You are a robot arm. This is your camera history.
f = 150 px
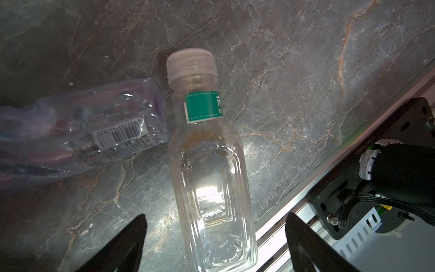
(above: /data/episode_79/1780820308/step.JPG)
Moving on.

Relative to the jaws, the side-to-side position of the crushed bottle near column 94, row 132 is seven centimetres left.
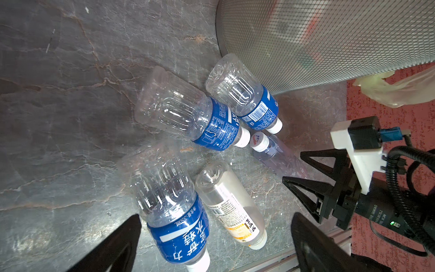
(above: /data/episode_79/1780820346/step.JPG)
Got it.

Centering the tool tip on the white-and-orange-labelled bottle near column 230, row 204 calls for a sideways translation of two centimetres right.
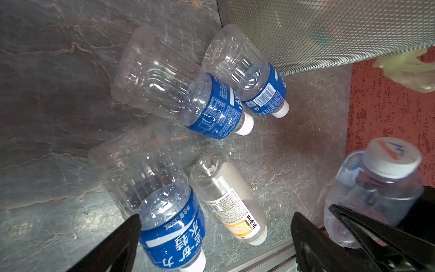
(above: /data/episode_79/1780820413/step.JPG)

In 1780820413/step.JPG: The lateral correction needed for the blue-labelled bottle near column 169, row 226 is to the left.
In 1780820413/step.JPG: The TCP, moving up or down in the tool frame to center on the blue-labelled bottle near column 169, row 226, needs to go three centimetres down.
